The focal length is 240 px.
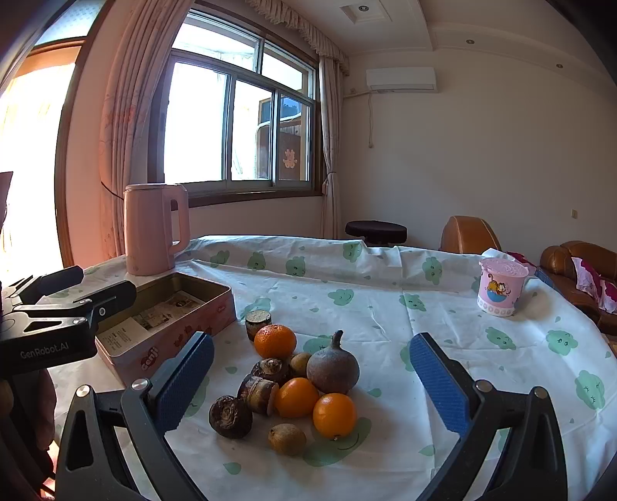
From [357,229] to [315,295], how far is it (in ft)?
5.961

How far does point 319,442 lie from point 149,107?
4.614 feet

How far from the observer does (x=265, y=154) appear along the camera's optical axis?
1847 mm

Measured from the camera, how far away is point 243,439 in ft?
0.486

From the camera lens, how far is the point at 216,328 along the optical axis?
29.1cm

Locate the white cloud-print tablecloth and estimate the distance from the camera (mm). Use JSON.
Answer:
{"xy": [385, 301], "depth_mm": 391}

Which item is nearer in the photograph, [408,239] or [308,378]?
[308,378]

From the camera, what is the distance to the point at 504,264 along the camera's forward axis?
335mm

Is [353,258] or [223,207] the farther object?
[223,207]

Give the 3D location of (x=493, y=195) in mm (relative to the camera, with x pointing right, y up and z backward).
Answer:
(1845, 707, -1804)

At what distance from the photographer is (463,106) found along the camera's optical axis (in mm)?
1669

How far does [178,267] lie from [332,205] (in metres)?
2.100

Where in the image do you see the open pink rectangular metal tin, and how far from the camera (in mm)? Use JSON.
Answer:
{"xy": [169, 312], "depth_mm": 328}

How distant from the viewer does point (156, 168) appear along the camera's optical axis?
100.8 cm

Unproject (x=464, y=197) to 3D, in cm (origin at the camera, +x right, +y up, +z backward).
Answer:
(156.7, 69.5, -199.1)

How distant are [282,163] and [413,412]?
2.192 meters

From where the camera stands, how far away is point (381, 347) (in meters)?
0.270

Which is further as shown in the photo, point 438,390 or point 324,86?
point 324,86

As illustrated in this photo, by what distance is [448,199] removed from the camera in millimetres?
2087
